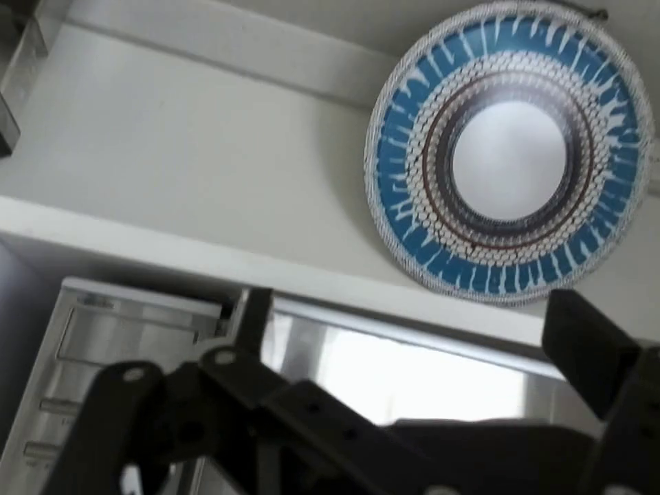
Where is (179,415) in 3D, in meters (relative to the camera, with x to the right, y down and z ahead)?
(-0.033, 0.037, 0.110)

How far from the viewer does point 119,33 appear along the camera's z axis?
0.69 meters

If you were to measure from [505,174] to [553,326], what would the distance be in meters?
0.61

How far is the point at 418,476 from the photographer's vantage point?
73mm

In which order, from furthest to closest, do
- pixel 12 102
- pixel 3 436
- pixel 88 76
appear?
pixel 88 76
pixel 12 102
pixel 3 436

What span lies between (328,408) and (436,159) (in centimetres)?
64.8

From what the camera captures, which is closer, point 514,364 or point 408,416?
point 408,416

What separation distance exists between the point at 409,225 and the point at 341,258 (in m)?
0.11

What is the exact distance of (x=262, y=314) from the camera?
0.14m

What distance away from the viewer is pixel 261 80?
2.427ft

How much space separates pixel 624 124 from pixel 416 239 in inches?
12.58

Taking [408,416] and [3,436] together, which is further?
[3,436]

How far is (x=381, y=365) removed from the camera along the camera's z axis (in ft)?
0.99

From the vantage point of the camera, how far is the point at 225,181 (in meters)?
0.68

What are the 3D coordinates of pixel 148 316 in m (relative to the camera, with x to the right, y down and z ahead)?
(-0.100, 0.038, 0.274)

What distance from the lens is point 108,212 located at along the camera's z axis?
0.62m

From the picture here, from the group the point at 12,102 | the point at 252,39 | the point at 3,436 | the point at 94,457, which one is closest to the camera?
the point at 94,457

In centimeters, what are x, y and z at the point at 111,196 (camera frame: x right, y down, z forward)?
(-27.6, -6.4, 62.7)

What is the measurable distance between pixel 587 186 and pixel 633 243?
0.563ft

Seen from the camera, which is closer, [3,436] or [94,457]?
[94,457]

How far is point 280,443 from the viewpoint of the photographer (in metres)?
0.09

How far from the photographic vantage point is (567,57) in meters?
0.69

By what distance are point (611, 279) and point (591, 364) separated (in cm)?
72.8
